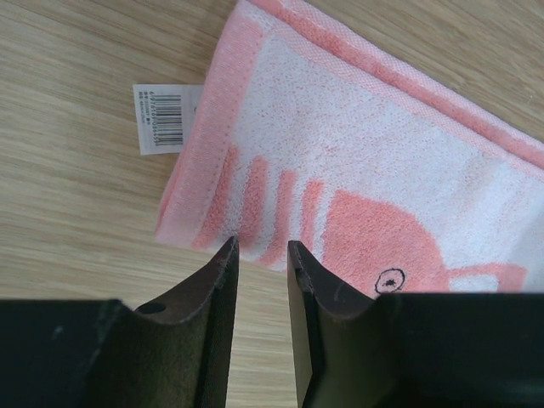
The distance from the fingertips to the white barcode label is 76 millimetres.
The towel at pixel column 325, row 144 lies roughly 60 millimetres from the fingertips.
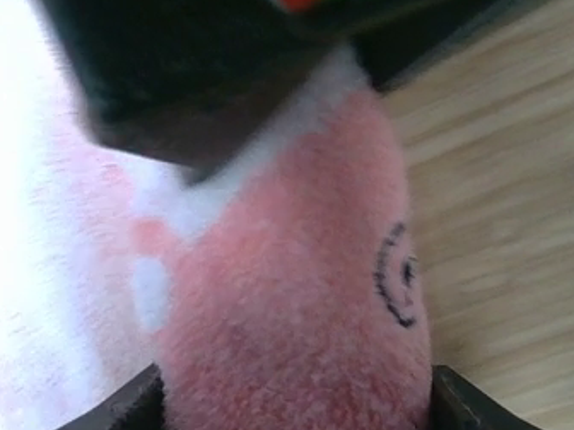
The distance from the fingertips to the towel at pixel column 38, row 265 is 68 millimetres.
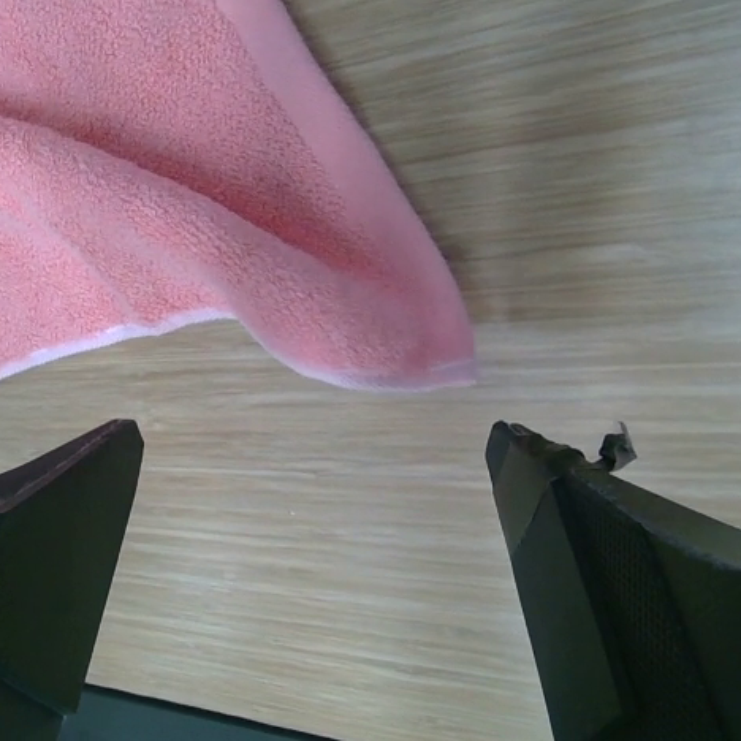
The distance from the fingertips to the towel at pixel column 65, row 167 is 105 millimetres.
